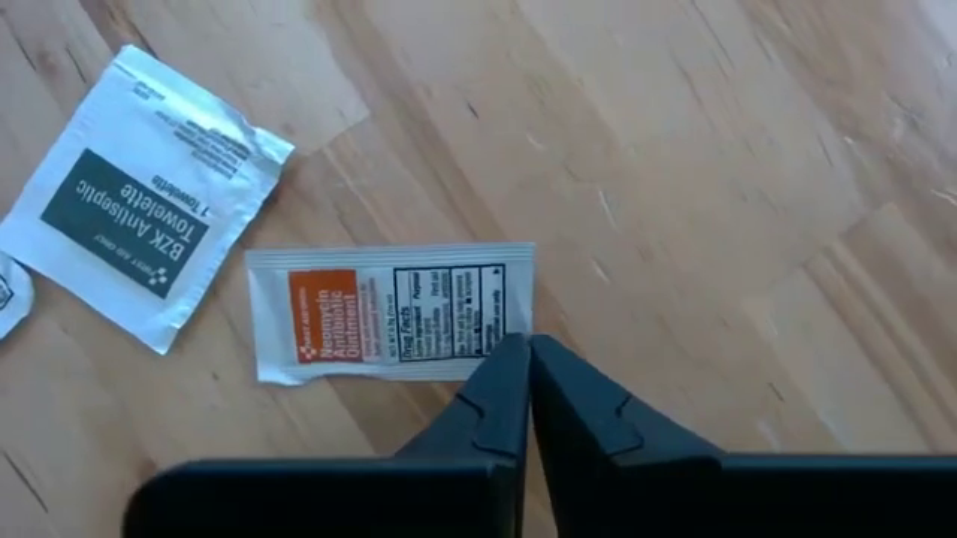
(1) What's the minimum gripper opening that fits around the orange label in cm? Return JSON.
Solution: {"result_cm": 1.5}
(2) How far are the white packet @ [151, 184] and the orange label @ [323, 290] from each other in cm? Return JSON.
Solution: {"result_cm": 4.7}
